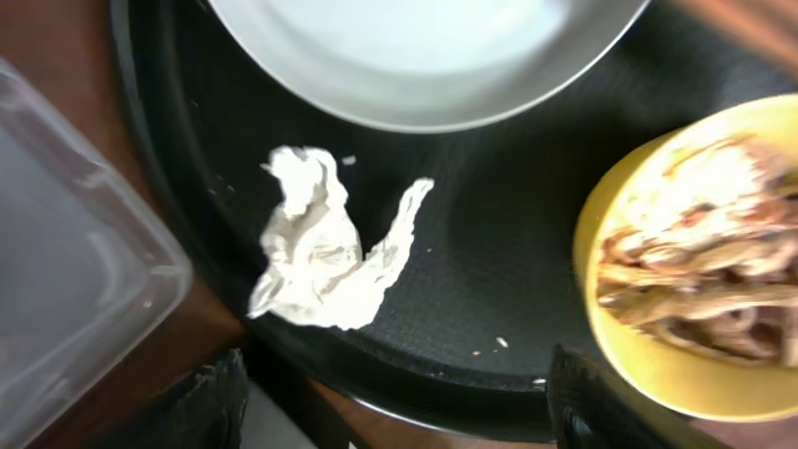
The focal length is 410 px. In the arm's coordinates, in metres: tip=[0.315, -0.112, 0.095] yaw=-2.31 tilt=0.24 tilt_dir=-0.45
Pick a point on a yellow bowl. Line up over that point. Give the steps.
Yellow bowl: pixel (716, 391)
Going straight down, the gripper lands at: (412, 248)
Error right in the image ≈ 0.125 m
Error up in the image ≈ -0.045 m
Image right, in the arm's axes = (cos(yaw), sin(yaw)) = (cos(-2.31), sin(-2.31)) = (-0.674, -0.739)
Image up, in the arm's axes = (-sin(yaw), cos(yaw)) = (0.739, -0.674)
Move = error right × image right + error up × image up = 0.125 × (-0.674, -0.739) + (-0.045) × (0.739, -0.674) = (-0.118, -0.062) m
New position = tip + move = (0.315, -0.112) + (-0.118, -0.062) = (0.197, -0.174) m
Distance to move = √((-0.118)² + (-0.062)²) = 0.133 m
Lined up before moving (within 0.02 m)? 0.133 ≥ 0.02, so no
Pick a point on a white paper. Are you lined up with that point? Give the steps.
White paper: pixel (322, 286)
Going straight down, the gripper lands at: (412, 248)
Error right in the image ≈ -0.033 m
Error up in the image ≈ -0.005 m
Image right, in the arm's axes = (cos(yaw), sin(yaw)) = (cos(-2.31), sin(-2.31)) = (-0.674, -0.739)
Image up, in the arm's axes = (-sin(yaw), cos(yaw)) = (0.739, -0.674)
Move = error right × image right + error up × image up = -0.033 × (-0.674, -0.739) + (-0.005) × (0.739, -0.674) = (0.019, 0.028) m
New position = tip + move = (0.315, -0.112) + (0.019, 0.028) = (0.334, -0.084) m
Distance to move = √(0.019² + 0.028²) = 0.034 m
Lined up (within 0.02 m)? 0.034 ≥ 0.02, so no
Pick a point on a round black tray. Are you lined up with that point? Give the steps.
Round black tray: pixel (425, 366)
Going straight down, the gripper lands at: (412, 248)
Error right in the image ≈ 0.008 m
Error up in the image ≈ -0.063 m
Image right, in the arm's axes = (cos(yaw), sin(yaw)) = (cos(-2.31), sin(-2.31)) = (-0.674, -0.739)
Image up, in the arm's axes = (-sin(yaw), cos(yaw)) = (0.739, -0.674)
Move = error right × image right + error up × image up = 0.008 × (-0.674, -0.739) + (-0.063) × (0.739, -0.674) = (-0.052, 0.037) m
New position = tip + move = (0.315, -0.112) + (-0.052, 0.037) = (0.263, -0.075) m
Distance to move = √((-0.052)² + 0.037²) = 0.064 m
Lined up (within 0.02 m)? 0.064 ≥ 0.02, so no
